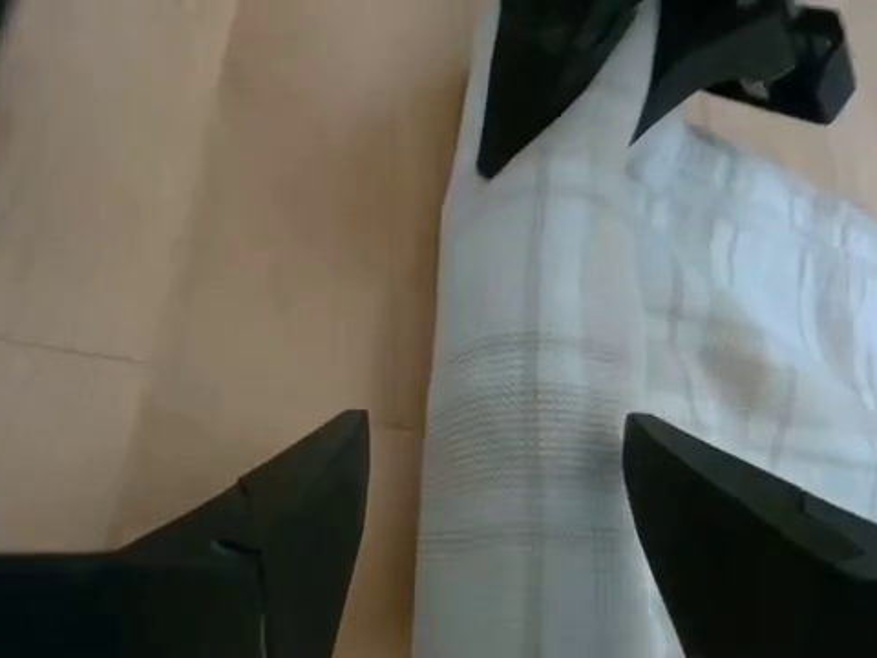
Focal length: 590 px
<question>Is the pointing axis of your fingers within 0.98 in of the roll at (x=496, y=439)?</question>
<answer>Yes.</answer>
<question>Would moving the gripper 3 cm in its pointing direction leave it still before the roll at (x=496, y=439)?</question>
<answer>No.</answer>
